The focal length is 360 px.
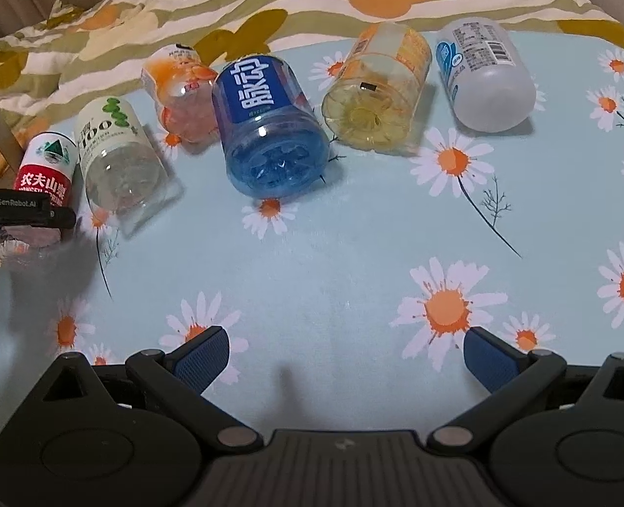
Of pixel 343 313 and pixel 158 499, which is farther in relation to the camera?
pixel 343 313

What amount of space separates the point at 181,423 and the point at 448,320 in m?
0.165

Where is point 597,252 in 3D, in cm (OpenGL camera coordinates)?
(18.3, -0.1, -18.5)

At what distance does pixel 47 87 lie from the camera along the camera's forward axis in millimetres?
733

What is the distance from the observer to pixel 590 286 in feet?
0.587

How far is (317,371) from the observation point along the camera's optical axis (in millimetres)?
198

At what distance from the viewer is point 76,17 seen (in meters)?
0.984

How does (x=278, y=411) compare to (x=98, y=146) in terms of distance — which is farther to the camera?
(x=98, y=146)

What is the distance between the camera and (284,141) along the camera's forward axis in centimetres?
19.6

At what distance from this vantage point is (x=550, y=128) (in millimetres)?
223

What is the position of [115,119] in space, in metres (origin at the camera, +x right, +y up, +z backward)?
(-0.153, 0.101, -0.240)

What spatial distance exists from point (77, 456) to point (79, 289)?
0.258m

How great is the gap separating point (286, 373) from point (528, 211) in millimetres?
180

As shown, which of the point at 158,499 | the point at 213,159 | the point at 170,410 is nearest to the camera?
the point at 158,499

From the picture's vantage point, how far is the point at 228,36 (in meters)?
0.616

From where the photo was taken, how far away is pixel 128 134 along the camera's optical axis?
23.4 centimetres

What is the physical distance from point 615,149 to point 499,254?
0.148 meters

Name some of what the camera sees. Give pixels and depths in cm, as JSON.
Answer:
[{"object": "yellow cup", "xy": [377, 88], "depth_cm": 19.3}, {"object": "blue cup", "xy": [264, 127], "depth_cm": 19.0}, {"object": "orange cup", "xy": [180, 93], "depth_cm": 23.5}, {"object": "white cup", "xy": [486, 73], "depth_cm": 18.8}, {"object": "daisy-print table", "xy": [363, 285], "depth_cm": 21.1}]
